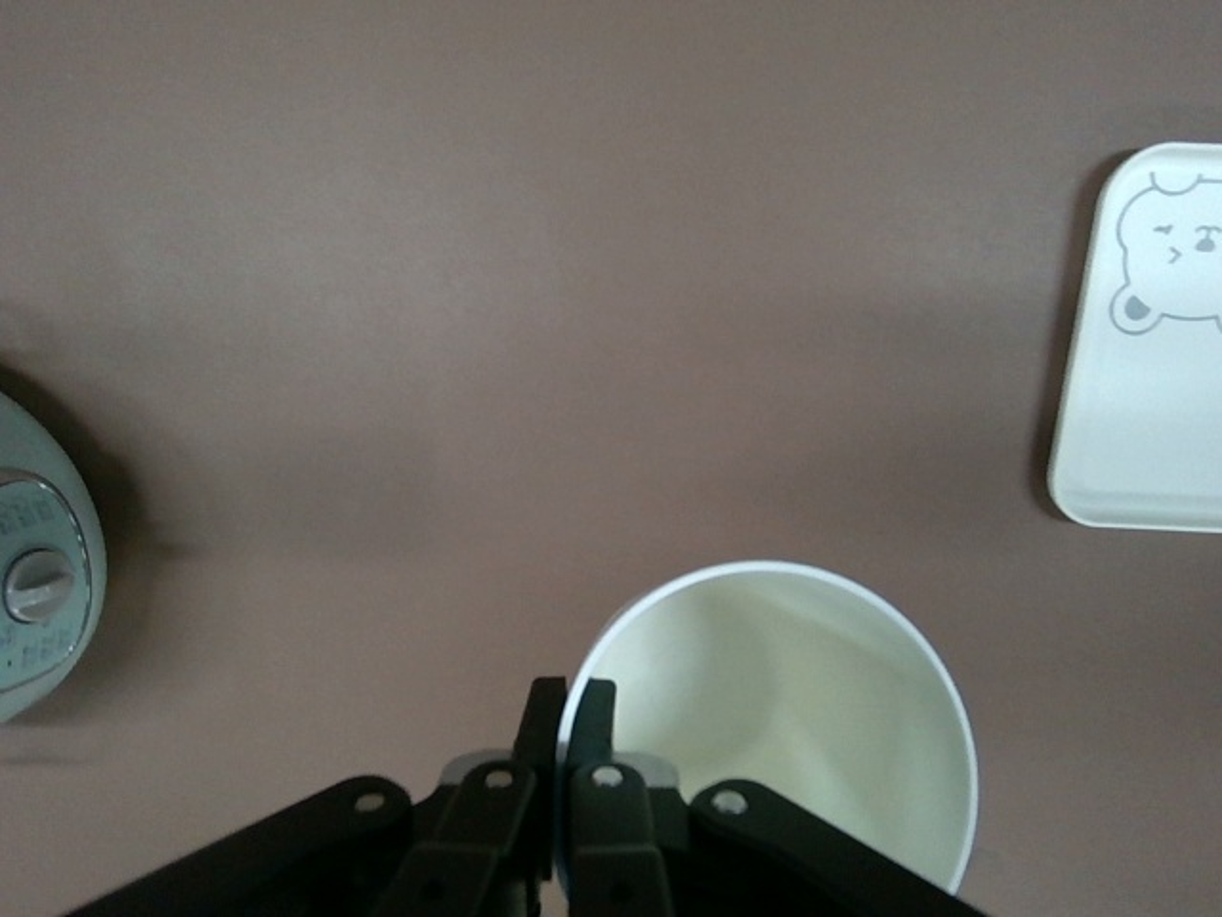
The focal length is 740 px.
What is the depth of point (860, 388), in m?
0.449
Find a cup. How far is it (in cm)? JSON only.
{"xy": [770, 673], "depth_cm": 20.5}
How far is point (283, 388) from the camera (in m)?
0.460
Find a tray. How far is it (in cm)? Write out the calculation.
Position in the image: (1138, 425)
Edges: (1135, 155), (1135, 528)
Size in the image = 528 - 155 = 373 px
Physical size: about 21.9 cm
Distance = focal length * physical size / size in the image = 740 * 21.9 / 373 = 43.4 cm
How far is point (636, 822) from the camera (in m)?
0.105
